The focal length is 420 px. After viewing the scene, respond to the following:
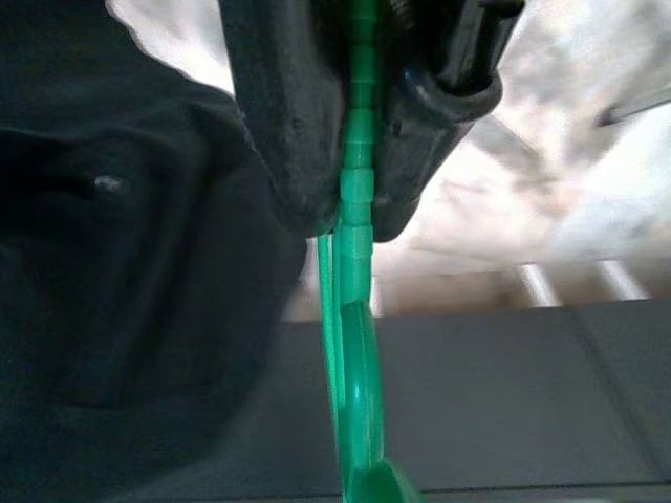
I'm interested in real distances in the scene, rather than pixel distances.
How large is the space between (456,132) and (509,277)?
112.1 cm

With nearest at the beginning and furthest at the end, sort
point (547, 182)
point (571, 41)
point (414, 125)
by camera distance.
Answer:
point (414, 125) < point (571, 41) < point (547, 182)

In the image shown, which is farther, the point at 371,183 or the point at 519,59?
the point at 519,59

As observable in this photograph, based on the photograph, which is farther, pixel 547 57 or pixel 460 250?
pixel 460 250

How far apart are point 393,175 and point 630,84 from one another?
0.941 metres

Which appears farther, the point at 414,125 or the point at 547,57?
the point at 547,57

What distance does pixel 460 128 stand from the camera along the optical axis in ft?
0.196

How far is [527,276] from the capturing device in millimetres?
1006

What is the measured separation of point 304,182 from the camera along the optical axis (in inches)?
2.59

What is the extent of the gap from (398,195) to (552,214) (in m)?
1.008

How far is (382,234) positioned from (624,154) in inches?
39.00

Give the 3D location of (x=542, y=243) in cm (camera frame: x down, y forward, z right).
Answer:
(-2.8, 101.0, 50.3)

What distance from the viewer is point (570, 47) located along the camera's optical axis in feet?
2.401

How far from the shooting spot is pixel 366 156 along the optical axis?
65mm

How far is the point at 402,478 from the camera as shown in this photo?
76 millimetres

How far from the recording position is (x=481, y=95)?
0.190ft

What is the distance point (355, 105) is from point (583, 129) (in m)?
0.934

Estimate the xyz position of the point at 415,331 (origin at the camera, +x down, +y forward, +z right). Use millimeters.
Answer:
(149, 813, 156)

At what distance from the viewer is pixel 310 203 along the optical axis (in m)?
0.070

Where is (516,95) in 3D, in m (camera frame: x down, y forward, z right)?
(-0.300, 0.783, 0.340)

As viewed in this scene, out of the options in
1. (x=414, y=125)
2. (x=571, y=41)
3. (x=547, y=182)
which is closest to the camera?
(x=414, y=125)

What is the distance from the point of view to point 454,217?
0.954 m

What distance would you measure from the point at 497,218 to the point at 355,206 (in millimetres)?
965
